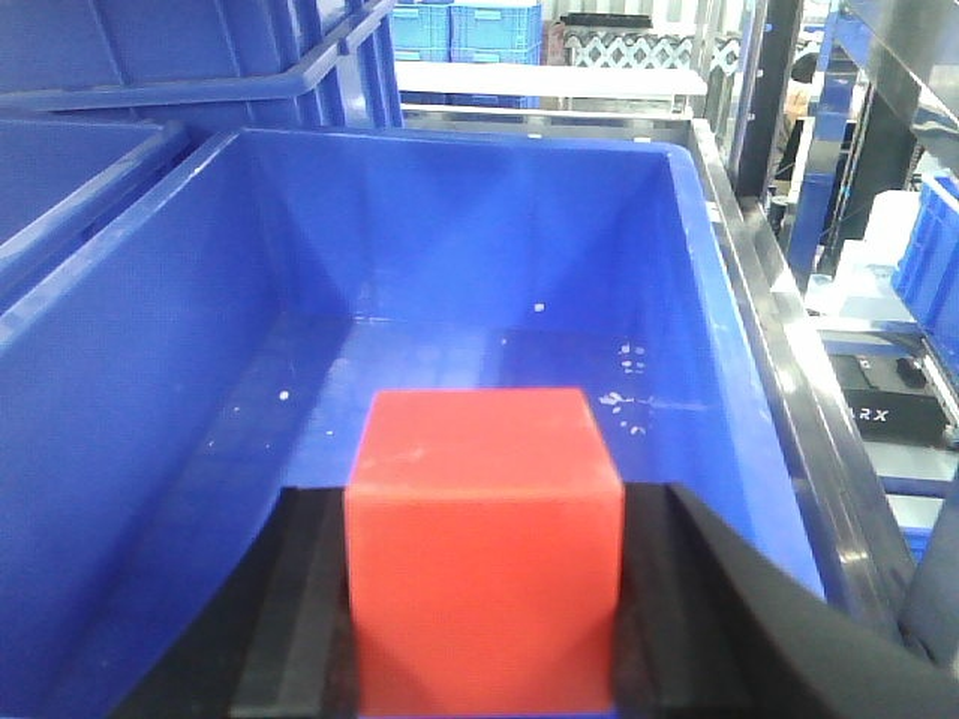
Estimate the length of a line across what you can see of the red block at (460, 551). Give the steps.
Real size ≈ 3.5 cm
Edge pixels: (346, 551), (622, 551)
Size in pixels = 622 - 346 = 276 px
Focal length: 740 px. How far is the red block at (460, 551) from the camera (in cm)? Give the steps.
Depth = focal length · real size / size in pixels = 740 · 3.5 / 276 = 9.4 cm
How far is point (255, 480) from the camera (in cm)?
49.9
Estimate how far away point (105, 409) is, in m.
0.416
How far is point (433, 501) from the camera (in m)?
0.090
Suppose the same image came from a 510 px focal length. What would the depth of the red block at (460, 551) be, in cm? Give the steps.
Depth = focal length · real size / size in pixels = 510 · 3.5 / 276 = 6.5 cm
